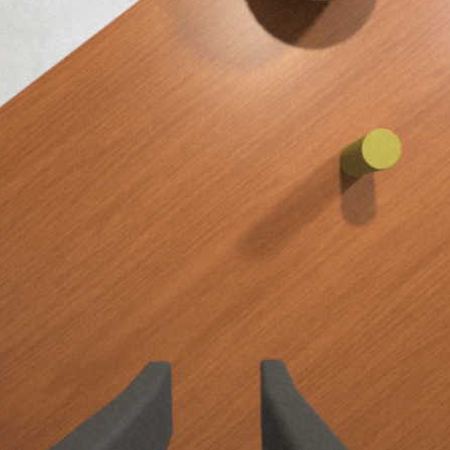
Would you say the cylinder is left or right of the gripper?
right
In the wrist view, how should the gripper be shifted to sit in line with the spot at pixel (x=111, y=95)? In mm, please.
135 to the left and 172 up
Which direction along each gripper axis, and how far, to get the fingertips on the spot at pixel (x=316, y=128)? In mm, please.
84 to the right, 140 up and 324 forward
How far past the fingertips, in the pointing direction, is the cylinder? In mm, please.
250
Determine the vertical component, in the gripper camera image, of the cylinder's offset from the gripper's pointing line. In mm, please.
103 up
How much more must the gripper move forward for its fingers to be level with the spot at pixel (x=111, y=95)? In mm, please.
316
